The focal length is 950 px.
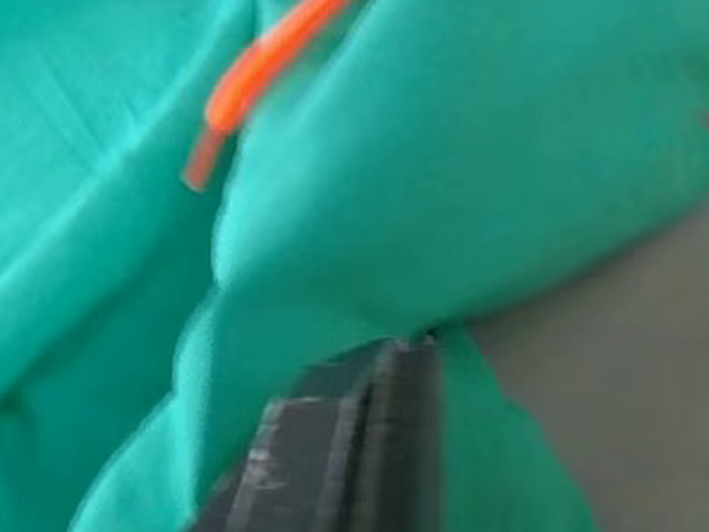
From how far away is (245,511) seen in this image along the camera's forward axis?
6.6 cm

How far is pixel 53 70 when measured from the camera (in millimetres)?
223

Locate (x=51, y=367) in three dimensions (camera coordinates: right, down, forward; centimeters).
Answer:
(-5.2, 1.8, 16.9)

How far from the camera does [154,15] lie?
0.222 metres

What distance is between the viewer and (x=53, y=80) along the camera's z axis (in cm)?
22.2

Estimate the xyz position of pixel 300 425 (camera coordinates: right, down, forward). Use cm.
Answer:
(-0.4, 1.2, 7.3)

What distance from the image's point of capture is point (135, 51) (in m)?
0.219

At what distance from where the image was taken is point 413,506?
66mm

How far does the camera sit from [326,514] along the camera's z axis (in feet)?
0.211

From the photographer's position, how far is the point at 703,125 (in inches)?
6.11

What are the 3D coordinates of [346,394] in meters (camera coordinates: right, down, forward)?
(-0.001, 0.010, 0.076)

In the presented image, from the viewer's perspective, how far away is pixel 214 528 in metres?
0.066
